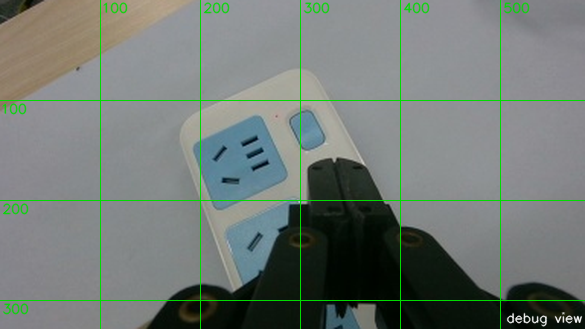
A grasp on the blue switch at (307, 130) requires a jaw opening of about 1.2 cm.
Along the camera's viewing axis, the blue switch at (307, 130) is 14.7 cm out.
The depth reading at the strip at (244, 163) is 14.4 cm.
